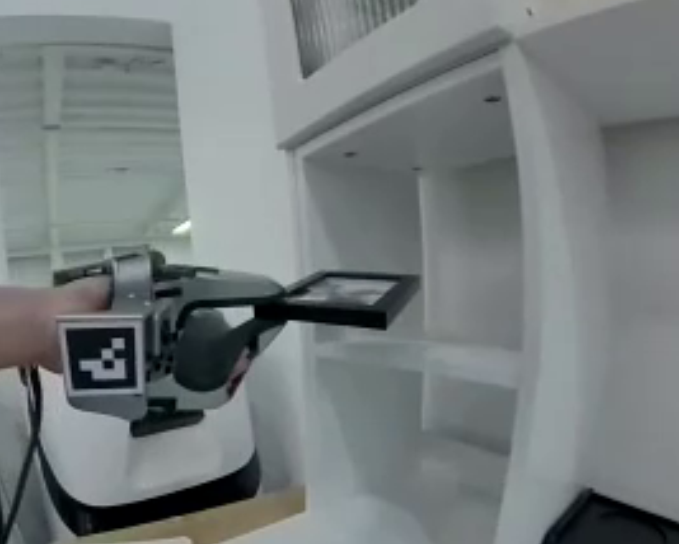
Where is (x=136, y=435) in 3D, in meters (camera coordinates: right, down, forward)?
(-0.406, 0.320, 0.653)

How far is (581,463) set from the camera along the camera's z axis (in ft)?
1.259

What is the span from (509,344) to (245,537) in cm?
45.0

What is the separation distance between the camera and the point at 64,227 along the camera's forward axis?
3.453 meters

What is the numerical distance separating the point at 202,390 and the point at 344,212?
339 mm

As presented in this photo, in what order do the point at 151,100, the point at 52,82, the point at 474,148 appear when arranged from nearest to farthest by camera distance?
the point at 474,148
the point at 52,82
the point at 151,100

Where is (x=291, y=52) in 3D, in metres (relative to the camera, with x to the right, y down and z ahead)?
(-0.046, -0.267, 0.466)

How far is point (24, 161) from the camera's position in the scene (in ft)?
8.524

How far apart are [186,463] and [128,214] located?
3656mm

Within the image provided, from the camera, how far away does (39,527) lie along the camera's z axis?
83.3 centimetres

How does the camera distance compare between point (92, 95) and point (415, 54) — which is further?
point (92, 95)

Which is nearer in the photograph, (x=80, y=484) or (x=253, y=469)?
(x=80, y=484)

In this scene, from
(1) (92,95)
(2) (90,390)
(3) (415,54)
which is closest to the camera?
(2) (90,390)

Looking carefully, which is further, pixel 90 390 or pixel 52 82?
pixel 52 82

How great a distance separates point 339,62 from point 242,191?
79.2 cm

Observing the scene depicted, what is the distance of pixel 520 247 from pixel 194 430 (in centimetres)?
69.7

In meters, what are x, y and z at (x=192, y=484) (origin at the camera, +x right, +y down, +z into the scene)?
(-0.312, 0.461, 0.713)

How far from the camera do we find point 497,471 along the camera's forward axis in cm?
52.6

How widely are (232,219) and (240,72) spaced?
1.444 feet

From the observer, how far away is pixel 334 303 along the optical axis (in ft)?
1.033

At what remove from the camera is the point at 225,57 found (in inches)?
46.93

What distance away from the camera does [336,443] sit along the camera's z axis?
499 millimetres

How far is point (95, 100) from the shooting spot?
2.288m
